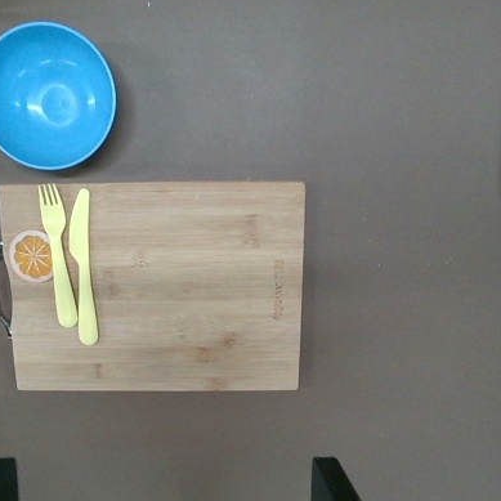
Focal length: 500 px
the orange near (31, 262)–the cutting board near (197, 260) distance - 182 mm
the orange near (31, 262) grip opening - 46 mm
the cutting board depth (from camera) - 548 mm
